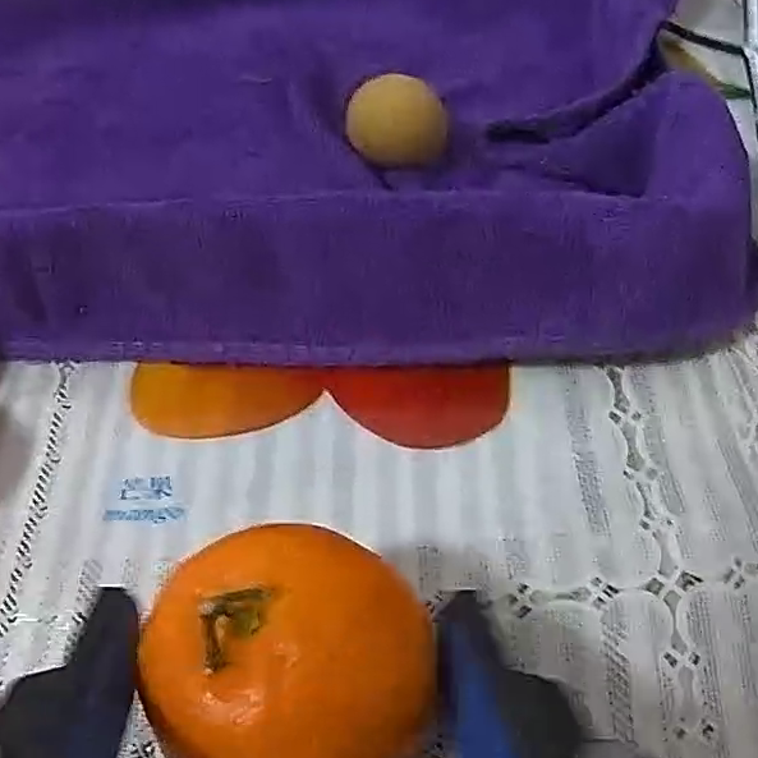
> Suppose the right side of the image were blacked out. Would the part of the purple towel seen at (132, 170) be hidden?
no
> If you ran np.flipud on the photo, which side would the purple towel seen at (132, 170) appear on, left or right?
left
